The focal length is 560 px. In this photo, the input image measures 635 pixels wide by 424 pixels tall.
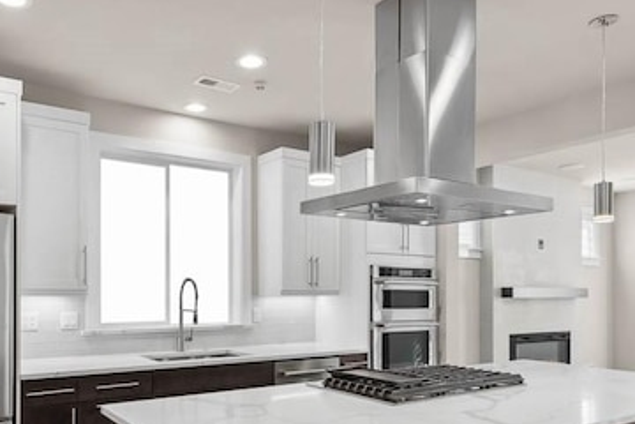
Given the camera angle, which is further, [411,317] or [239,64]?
[411,317]

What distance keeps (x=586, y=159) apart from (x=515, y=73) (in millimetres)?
1829

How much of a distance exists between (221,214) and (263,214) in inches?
13.9

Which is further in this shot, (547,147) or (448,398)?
(547,147)

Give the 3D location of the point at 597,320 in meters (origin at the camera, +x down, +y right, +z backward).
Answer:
(1.41, 3.47, -7.61)

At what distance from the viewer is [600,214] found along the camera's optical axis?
325 centimetres

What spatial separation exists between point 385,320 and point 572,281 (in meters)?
2.63

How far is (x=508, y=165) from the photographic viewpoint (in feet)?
17.9

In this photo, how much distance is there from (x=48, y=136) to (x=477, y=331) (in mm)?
4008

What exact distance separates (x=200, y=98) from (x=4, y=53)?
1.34 meters

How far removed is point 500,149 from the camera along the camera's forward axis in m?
4.99

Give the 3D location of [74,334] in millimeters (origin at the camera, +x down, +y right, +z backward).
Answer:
(841, -1674, -3594)

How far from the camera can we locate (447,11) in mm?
2772

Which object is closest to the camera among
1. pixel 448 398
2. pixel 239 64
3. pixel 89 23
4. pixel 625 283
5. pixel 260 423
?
pixel 260 423

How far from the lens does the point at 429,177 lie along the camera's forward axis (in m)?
2.59

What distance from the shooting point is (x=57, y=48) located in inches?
124

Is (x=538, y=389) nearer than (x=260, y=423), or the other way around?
(x=260, y=423)

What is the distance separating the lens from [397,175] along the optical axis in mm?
2726

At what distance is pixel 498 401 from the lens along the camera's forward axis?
7.50ft

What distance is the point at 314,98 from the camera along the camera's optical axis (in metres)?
4.22

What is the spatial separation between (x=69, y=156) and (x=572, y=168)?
14.9 ft

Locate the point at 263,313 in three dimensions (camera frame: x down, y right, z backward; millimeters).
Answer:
(869, -464, -4709)

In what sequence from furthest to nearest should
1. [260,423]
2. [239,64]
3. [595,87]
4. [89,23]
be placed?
1. [595,87]
2. [239,64]
3. [89,23]
4. [260,423]
